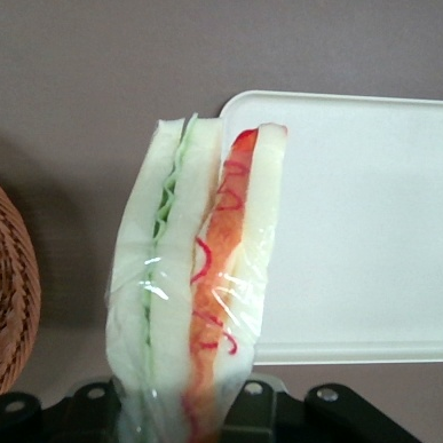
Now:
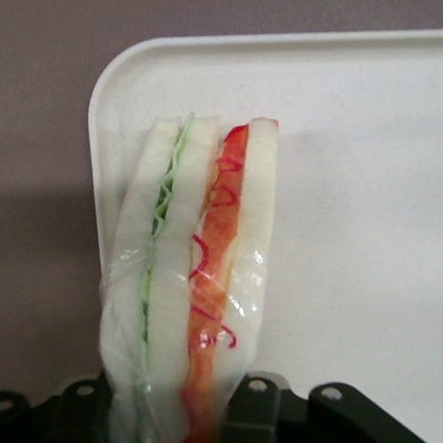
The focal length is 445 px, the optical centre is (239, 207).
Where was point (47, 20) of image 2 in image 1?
[200, 73]
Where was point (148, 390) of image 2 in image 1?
moved
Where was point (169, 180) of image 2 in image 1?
moved
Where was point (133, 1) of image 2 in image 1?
[243, 68]
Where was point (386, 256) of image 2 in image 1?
[351, 202]
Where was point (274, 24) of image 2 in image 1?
[308, 85]
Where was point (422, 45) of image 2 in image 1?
[377, 102]
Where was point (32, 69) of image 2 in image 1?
[190, 96]
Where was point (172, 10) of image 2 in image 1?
[261, 74]
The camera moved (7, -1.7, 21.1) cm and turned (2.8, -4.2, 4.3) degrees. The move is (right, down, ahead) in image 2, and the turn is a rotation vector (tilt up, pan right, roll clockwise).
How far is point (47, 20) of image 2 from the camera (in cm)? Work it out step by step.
In image 1: (200, 73)
Lens distortion: small
Corrected for the turn = (200, 73) rotated by (-2.8, 4.2, -4.3) degrees = (224, 99)
Shift in x = 224 - 47 = 177 px
Pixels from centre = 224 - 239 = -15 px
Depth = (focal length * move right - pixels from centre * move ahead) / shift = (445 * 7 - (-15) * 21.1) / 177 = (3115 - (-316.5)) / 177 = 3431.5 / 177 = 19.4 cm
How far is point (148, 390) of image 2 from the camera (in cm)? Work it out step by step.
In image 1: it moved, so can't triangulate
Estimated depth ≈ 10.5 cm
